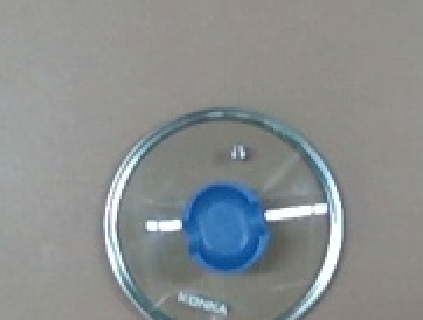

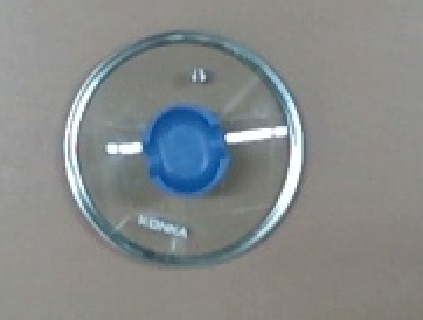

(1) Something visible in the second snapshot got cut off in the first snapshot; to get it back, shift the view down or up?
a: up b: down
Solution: b
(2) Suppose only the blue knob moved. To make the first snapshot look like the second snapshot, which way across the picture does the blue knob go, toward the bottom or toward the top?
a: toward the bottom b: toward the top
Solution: b
